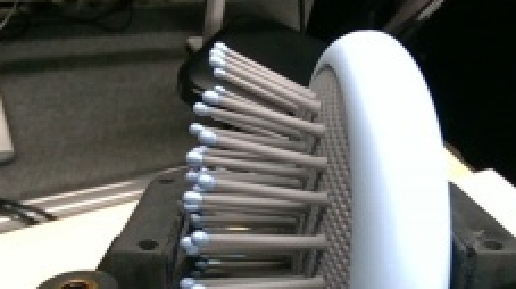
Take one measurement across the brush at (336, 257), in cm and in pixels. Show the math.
Real size ≈ 4.5 cm
Endpoints: (187, 257), (448, 257)
Size in the image = 448 - 187 = 261 px
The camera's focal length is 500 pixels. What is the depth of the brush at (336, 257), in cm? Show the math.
Distance from the camera = focal length * real size / size in the image = 500 * 4.5 / 261 = 8.6 cm
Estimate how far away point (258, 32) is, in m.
1.133
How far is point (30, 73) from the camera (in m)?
1.559
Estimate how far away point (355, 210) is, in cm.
8.0
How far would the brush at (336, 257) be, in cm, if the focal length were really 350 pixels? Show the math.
Distance from the camera = focal length * real size / size in the image = 350 * 4.5 / 261 = 6.0 cm
